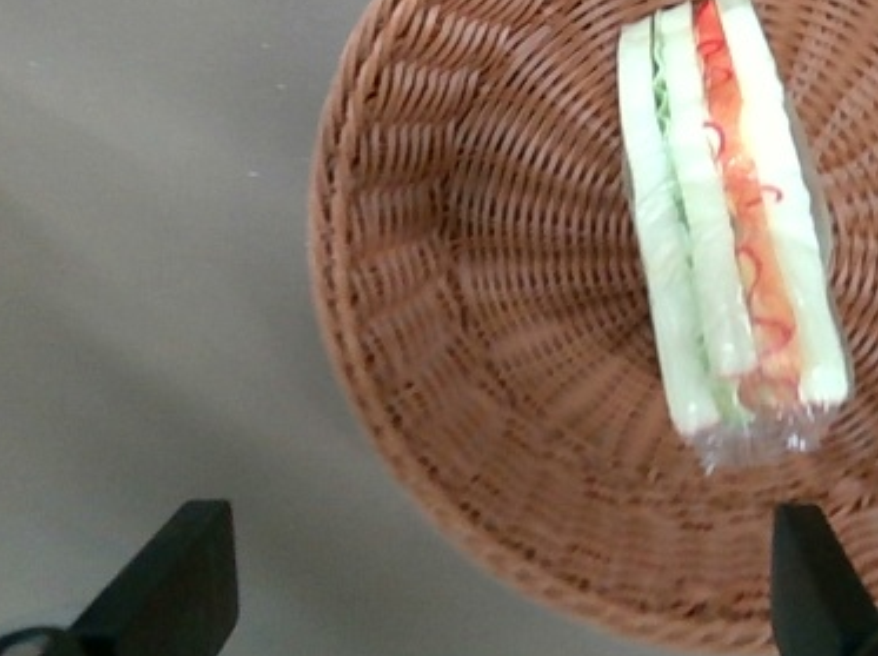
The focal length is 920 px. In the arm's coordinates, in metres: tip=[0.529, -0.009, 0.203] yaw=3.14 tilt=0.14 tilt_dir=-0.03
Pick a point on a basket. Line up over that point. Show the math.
Basket: pixel (455, 353)
Going straight down, the gripper lands at: (611, 280)
Offset right in the image ≈ -0.062 m
Offset up in the image ≈ -0.030 m
Image right, in the arm's axes = (cos(yaw), sin(yaw)) = (cos(3.14), sin(3.14)) = (-1.000, 0.002)
Image up, in the arm's axes = (-sin(yaw), cos(yaw)) = (-0.002, -1.000)
Move = offset right × image right + offset up × image up = -0.062 × (-1.000, 0.002) + (-0.030) × (-0.002, -1.000) = (0.062, 0.030) m
New position = tip + move = (0.529, -0.009) + (0.062, 0.030) = (0.591, 0.021) m
Length of the move = √(0.062² + 0.030²) = 0.069 m
Lined up already (within 0.02 m)? 0.069 ≥ 0.02, so no
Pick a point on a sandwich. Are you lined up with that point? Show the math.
Sandwich: pixel (733, 224)
Going straight down, the gripper lands at: (611, 280)
Offset right in the image ≈ 0.042 m
Offset up in the image ≈ 0.036 m
Image right, in the arm's axes = (cos(yaw), sin(yaw)) = (cos(3.14), sin(3.14)) = (-1.000, 0.002)
Image up, in the arm's axes = (-sin(yaw), cos(yaw)) = (-0.002, -1.000)
Move = offset right × image right + offset up × image up = 0.042 × (-1.000, 0.002) + 0.036 × (-0.002, -1.000) = (-0.042, -0.036) m
New position = tip + move = (0.529, -0.009) + (-0.042, -0.036) = (0.487, -0.045) m
Length of the move = √((-0.042)² + (-0.036)²) = 0.055 m
Lined up (within 0.02 m)? 0.055 ≥ 0.02, so no
